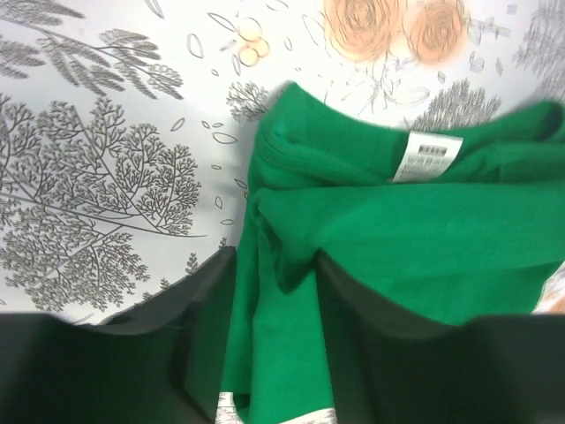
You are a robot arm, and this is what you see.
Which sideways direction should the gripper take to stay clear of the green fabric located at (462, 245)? left
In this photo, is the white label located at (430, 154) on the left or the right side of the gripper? right
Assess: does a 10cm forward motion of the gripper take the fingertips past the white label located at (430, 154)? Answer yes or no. yes
